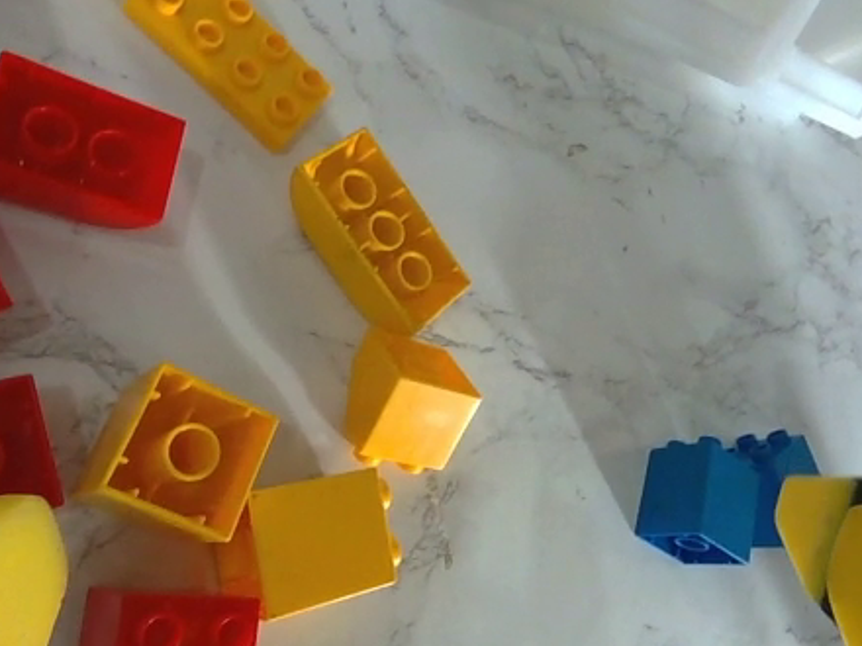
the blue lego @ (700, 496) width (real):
0.04 meters
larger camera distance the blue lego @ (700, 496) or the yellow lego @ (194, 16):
The blue lego
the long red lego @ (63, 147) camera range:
0.20 meters
